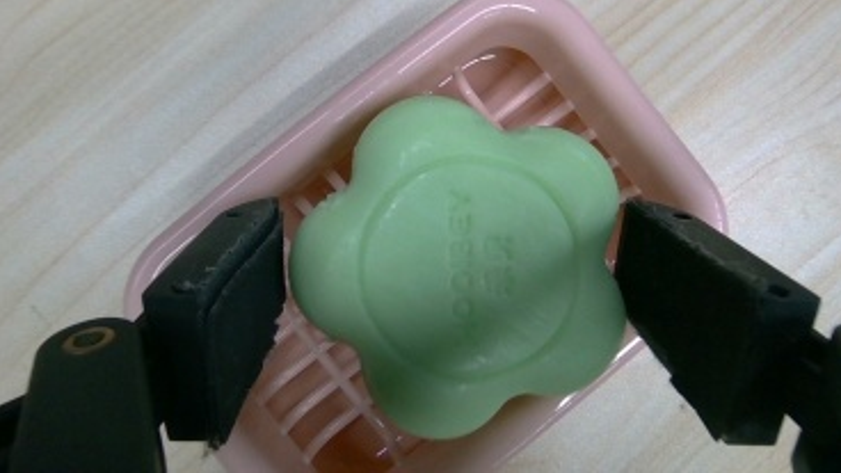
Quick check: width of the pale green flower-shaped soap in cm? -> 5.4
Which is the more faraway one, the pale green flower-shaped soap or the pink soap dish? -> pink soap dish
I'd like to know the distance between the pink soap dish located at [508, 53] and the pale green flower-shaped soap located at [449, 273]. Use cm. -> 6.4
